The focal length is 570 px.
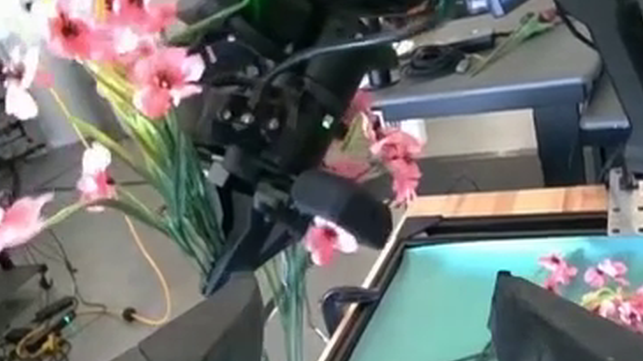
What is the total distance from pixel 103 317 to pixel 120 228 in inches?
41.29

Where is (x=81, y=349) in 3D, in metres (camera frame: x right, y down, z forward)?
(-1.073, 0.759, 2.534)

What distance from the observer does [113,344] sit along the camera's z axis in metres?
2.485

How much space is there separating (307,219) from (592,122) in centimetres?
75.1

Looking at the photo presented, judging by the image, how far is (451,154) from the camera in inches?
125.14

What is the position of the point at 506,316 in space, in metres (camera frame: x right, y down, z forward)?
(0.032, 0.023, 0.097)

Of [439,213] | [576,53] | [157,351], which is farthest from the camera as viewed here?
[576,53]

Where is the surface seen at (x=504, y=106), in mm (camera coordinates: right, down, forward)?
(324, -130, 1008)

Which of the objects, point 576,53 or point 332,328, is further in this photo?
point 576,53

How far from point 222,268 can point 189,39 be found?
143 mm

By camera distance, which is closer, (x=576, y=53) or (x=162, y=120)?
(x=162, y=120)

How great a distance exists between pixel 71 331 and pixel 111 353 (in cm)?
38.4

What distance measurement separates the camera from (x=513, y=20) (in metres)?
1.285

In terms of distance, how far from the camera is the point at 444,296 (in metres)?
0.729

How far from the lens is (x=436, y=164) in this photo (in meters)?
3.167

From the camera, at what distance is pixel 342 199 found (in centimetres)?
31.3

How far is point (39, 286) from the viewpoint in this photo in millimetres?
3201

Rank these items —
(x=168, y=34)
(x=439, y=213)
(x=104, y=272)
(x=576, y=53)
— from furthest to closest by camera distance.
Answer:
(x=104, y=272), (x=576, y=53), (x=439, y=213), (x=168, y=34)

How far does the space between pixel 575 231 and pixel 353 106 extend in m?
0.535

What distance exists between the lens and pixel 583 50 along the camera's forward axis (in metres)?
1.033

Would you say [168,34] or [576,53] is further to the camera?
[576,53]

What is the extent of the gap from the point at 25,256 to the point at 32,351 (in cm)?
99.5

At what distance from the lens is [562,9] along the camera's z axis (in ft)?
1.852
